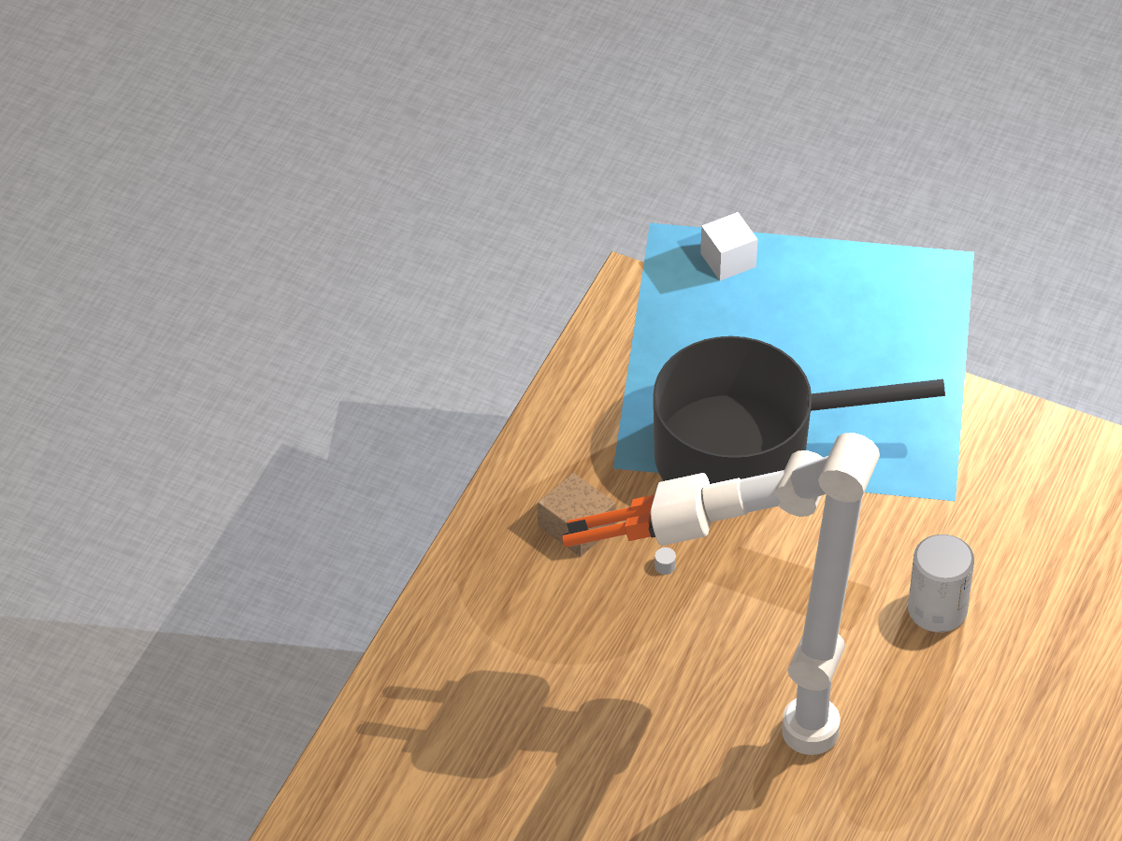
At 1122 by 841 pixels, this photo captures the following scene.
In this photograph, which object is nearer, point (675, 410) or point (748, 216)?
point (675, 410)

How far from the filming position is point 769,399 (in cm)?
484.0

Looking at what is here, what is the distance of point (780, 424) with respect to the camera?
15.838 feet

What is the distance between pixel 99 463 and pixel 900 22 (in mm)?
1613

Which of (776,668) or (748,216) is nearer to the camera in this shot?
(776,668)

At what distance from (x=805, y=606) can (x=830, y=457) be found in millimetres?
571

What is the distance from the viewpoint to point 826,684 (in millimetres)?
4387

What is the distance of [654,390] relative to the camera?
472.0 cm

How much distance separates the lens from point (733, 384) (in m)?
4.84

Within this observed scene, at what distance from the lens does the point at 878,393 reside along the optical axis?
4.70 m

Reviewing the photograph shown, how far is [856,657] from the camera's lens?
459.6cm

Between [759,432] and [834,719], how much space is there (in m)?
0.48

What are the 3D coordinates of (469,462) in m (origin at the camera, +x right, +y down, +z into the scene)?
(-0.141, 0.064, 5.779)

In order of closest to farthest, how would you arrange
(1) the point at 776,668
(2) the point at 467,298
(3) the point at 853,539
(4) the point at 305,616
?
1. (3) the point at 853,539
2. (1) the point at 776,668
3. (4) the point at 305,616
4. (2) the point at 467,298

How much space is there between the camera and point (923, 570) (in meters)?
4.54

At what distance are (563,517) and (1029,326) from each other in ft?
4.93

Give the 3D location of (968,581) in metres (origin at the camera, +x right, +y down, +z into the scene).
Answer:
(0.496, 0.197, 4.559)
